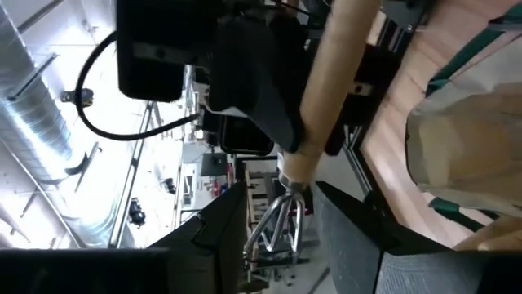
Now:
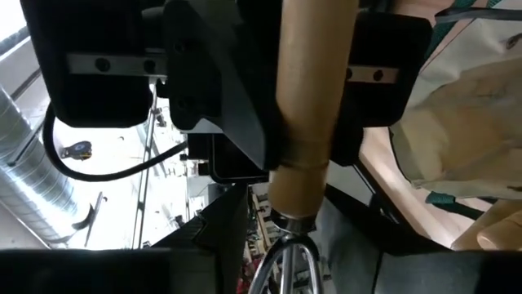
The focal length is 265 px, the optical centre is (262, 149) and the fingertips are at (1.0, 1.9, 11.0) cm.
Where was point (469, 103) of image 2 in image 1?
[489, 118]
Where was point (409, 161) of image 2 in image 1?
[419, 164]
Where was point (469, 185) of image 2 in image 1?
[475, 197]
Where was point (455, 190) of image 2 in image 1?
[461, 200]
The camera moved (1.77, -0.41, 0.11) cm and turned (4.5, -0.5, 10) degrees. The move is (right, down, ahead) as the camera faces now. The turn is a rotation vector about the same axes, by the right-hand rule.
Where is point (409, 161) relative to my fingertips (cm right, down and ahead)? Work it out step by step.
Match in image 1: (419, 164)
Lens distortion: small
Without the rotation = (419, 164) rotated by (-4.5, 0.5, -10) degrees = (425, 157)
Disparity in x = 425 − 409 = 16 px
Pixels from centre = 425 − 262 = 163 px
Depth = (focal length × move right − pixels from centre × move ahead) / disparity = (265 × 1.77 − 163 × 0.11) / 16 = (469.05 − 17.93) / 16 = 451.12 / 16 = 28.2 cm
Right of the camera = (x − centre x) × depth / focal length = (409 − 262) × 28.2 / 265 = 15.6 cm
Down from the camera = (y − centre y) × depth / focal length = (161 − 149) × 28.2 / 265 = 1.3 cm
Offset = (right, down, depth) − fingertips = (15.6, 1.3, 28.2) − (1.0, 1.9, 11.0) = (14.6, -0.6, 17.2) cm
Between the fingers? no
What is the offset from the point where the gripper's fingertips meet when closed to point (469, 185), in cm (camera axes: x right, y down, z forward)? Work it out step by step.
Match in image 1: (475, 197)
Lens distortion: small, but the point shifts too little to triangulate reliably
Depth ≈ 22.7 cm
Right of the camera ≈ 18.0 cm
Down from the camera ≈ 3.2 cm
Offset = (right, down, depth) − fingertips = (18.0, 3.2, 22.7) − (1.0, 1.9, 11.0) = (17.0, 1.3, 11.7) cm
Between the fingers? no
